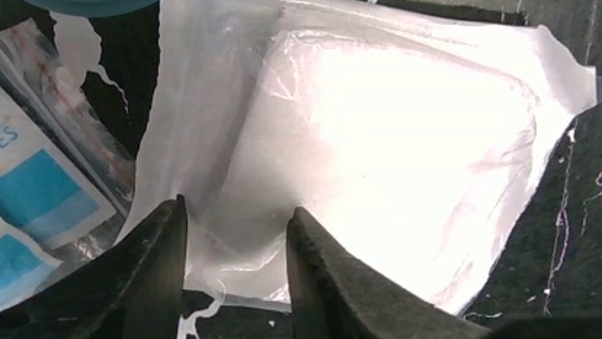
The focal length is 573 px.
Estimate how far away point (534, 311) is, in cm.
18.9
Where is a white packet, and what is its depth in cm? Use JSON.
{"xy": [397, 152], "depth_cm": 14.2}
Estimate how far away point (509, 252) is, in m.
0.175
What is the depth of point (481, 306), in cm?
18.5
